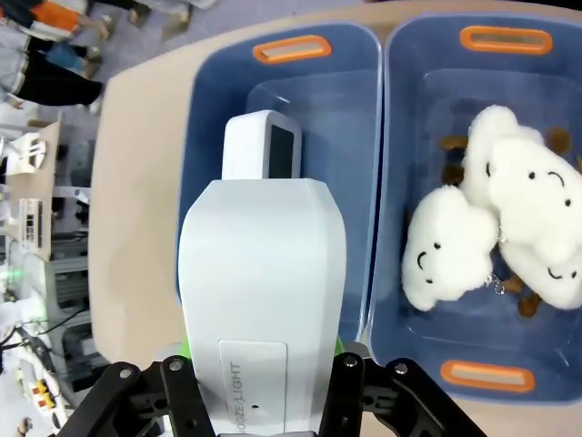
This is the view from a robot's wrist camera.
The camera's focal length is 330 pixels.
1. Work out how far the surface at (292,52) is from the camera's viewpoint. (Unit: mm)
291 mm
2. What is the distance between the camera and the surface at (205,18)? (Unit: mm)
1550 mm
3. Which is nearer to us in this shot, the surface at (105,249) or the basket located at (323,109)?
The basket located at (323,109)
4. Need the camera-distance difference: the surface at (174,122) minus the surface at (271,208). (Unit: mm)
369 mm
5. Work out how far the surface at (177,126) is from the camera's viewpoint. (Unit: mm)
453 mm
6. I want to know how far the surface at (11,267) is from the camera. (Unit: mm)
1581 mm
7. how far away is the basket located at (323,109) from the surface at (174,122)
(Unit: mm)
247 mm
